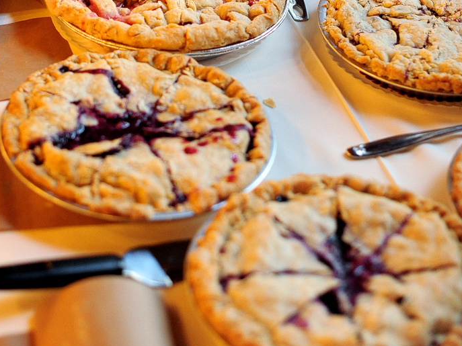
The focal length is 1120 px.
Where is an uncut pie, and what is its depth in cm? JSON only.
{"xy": [136, 133], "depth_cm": 96.4}
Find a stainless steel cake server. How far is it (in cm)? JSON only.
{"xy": [86, 267], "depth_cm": 86.4}
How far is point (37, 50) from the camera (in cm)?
110.8
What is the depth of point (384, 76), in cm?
103.6
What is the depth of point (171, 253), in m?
0.895
